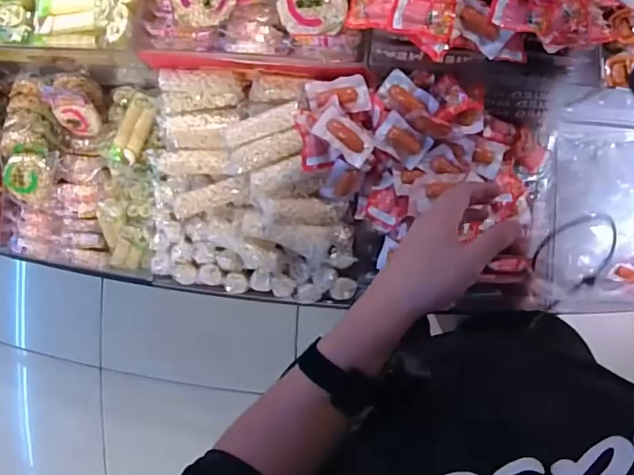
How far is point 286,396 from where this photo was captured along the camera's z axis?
401 mm

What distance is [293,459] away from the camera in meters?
0.383

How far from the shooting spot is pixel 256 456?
389 millimetres

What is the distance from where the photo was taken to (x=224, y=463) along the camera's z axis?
39.6cm

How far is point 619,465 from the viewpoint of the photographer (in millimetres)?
244

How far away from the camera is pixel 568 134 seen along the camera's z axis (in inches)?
32.23

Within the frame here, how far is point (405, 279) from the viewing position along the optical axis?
0.391m

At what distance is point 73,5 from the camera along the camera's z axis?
55.2cm

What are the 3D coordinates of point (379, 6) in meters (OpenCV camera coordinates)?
(0.066, -0.251, 0.553)

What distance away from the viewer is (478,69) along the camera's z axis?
0.583 metres

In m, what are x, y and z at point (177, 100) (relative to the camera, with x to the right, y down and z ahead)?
(-0.183, -0.172, 0.675)
